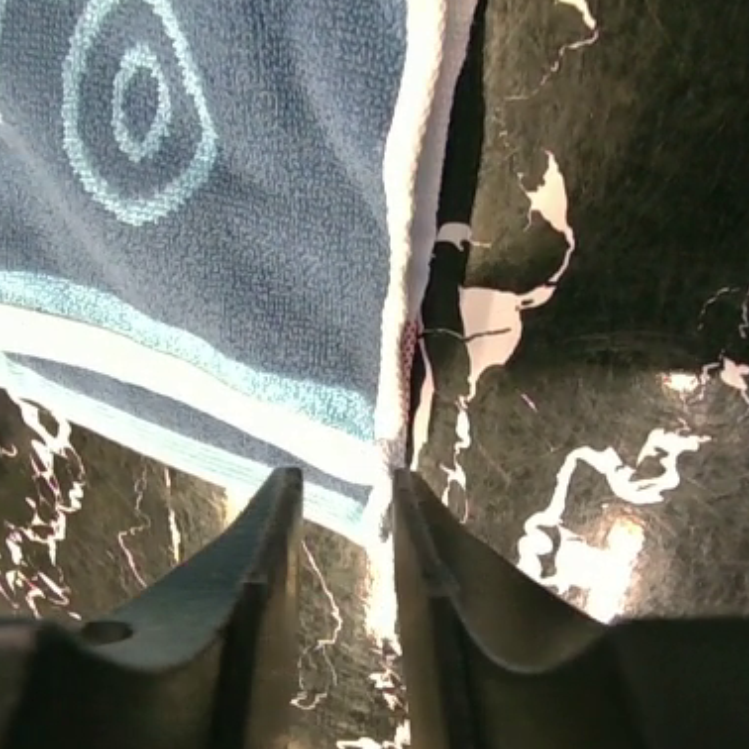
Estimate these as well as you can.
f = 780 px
distance, fingertips to the towel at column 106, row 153 - 85 mm
